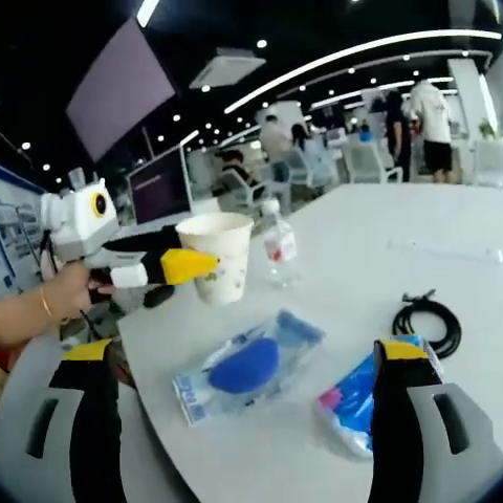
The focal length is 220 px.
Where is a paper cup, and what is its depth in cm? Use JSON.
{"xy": [219, 235], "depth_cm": 18.5}
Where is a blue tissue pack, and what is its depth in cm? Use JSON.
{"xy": [258, 362], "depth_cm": 27.3}
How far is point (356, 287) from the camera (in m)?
0.36
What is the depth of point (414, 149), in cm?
169.0
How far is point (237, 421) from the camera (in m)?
0.20
